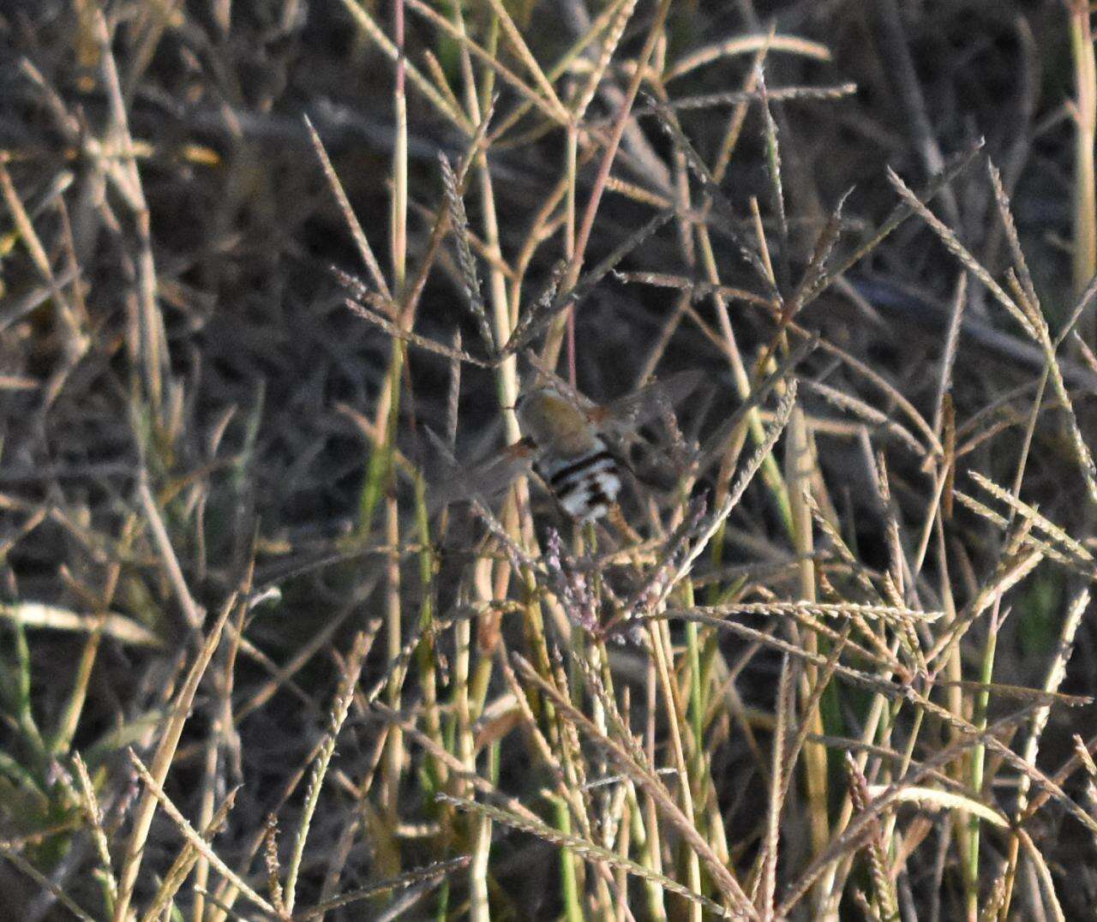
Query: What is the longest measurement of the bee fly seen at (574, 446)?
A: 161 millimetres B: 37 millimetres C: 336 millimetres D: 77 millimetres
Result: B
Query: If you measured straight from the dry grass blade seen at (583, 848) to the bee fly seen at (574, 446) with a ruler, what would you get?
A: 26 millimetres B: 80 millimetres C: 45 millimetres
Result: B
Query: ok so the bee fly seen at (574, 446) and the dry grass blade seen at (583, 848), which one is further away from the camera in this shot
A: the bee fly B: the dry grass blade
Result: A
